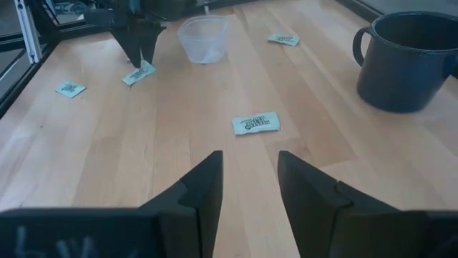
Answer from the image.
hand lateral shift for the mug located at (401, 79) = right: 19 cm
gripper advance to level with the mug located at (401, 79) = 17 cm
